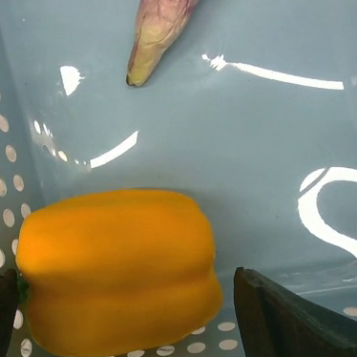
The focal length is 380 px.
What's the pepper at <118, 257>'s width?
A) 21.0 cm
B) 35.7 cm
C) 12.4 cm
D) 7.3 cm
D)
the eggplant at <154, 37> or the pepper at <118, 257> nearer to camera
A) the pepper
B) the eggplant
A)
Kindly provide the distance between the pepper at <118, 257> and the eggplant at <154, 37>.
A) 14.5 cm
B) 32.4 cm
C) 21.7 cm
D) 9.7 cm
D)
